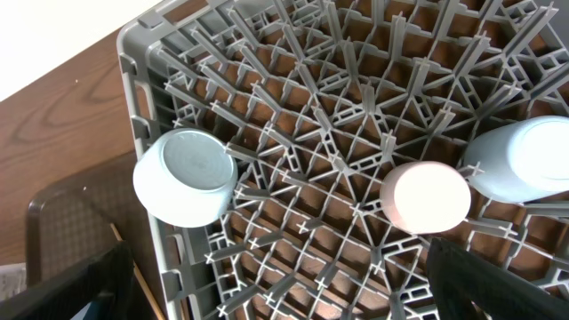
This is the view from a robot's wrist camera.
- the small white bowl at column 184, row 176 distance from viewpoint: 0.294 m
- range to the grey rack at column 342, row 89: 0.371 m
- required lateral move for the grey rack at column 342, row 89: Right
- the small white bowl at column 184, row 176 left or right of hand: Left
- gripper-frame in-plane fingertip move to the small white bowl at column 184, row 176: 0.100 m to the left, 0.068 m down
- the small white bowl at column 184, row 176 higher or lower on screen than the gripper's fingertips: Higher
